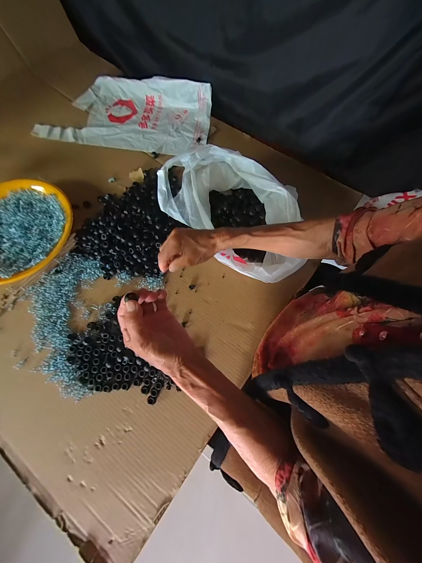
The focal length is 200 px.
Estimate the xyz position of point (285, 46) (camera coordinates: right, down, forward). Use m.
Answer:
(0.149, -0.469, 0.398)

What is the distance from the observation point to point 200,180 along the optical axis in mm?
445

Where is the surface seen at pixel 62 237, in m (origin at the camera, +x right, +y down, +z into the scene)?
(-0.308, -0.092, 0.416)

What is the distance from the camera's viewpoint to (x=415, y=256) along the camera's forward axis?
180 mm

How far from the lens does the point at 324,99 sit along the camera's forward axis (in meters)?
0.420

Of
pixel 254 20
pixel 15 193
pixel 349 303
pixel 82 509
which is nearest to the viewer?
pixel 349 303

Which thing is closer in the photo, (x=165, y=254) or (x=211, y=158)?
(x=165, y=254)

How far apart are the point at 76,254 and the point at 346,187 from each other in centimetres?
65.1

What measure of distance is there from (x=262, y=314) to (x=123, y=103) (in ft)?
2.350

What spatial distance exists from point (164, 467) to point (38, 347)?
12.29 inches

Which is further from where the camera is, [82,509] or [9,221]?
[9,221]

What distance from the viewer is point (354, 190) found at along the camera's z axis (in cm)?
48.8

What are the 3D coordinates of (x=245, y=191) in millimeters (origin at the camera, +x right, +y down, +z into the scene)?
(81, -211, 471)

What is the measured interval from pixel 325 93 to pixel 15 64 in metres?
0.888

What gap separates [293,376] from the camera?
0.690ft

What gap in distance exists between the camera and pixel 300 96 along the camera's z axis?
0.449 meters

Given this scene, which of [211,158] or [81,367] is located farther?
[211,158]

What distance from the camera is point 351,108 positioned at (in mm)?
394

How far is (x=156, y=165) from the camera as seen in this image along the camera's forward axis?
0.513m

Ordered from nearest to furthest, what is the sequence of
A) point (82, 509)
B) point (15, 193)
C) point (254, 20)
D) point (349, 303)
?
point (349, 303) < point (82, 509) < point (254, 20) < point (15, 193)

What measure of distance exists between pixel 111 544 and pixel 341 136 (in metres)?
0.831

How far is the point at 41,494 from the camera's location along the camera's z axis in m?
0.311

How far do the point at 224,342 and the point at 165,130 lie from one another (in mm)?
578
